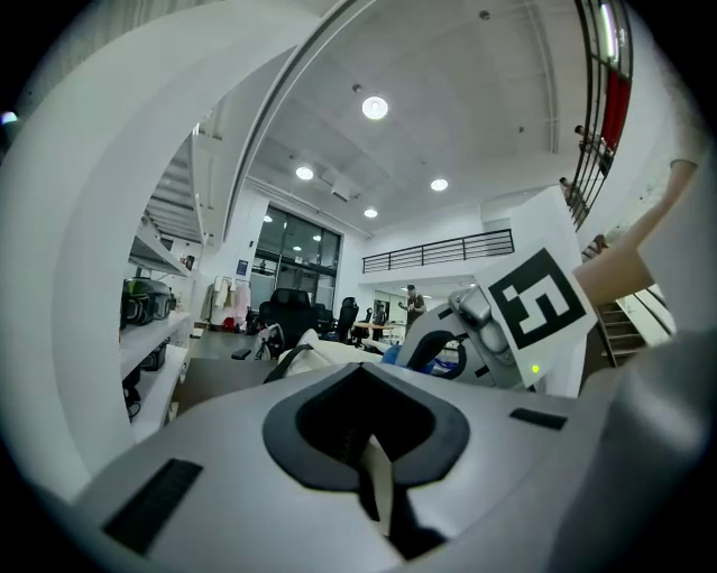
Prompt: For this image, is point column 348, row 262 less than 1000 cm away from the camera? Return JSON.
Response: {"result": true}

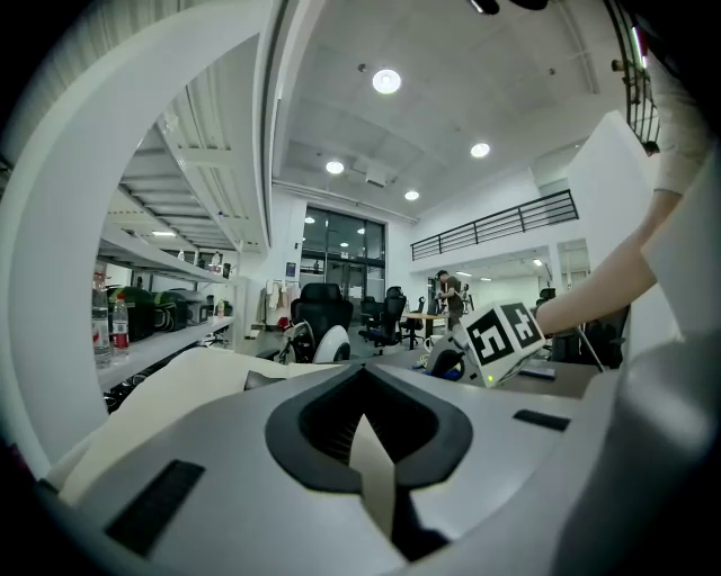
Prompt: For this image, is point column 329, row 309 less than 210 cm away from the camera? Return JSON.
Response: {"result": true}

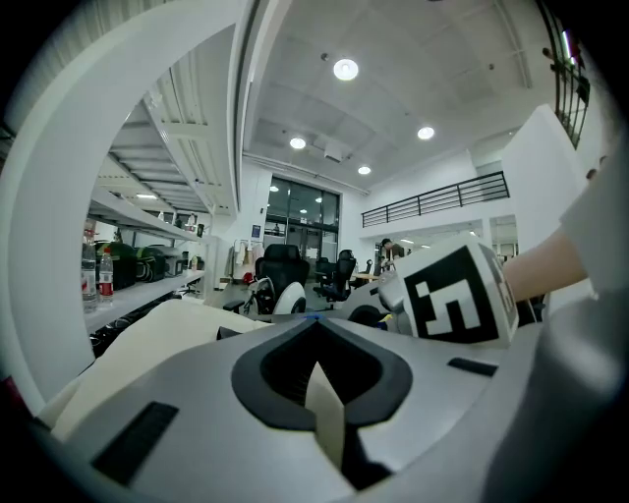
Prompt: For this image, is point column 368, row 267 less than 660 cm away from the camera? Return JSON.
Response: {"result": true}

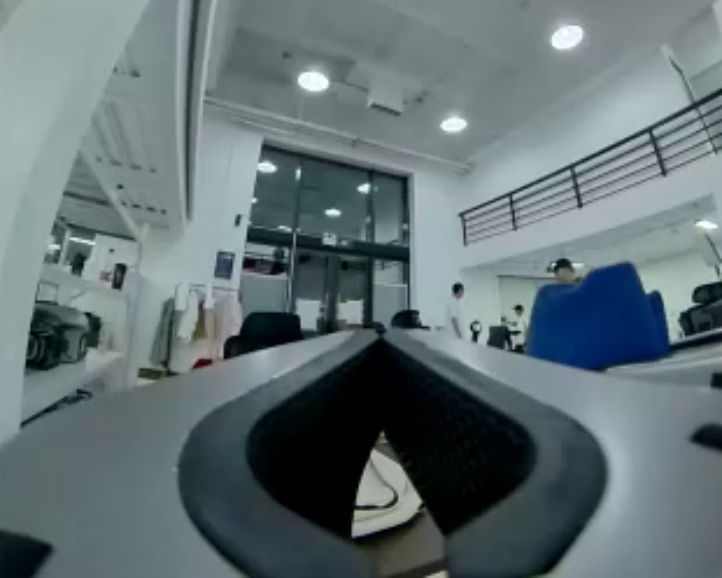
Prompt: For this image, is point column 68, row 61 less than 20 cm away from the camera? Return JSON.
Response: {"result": false}

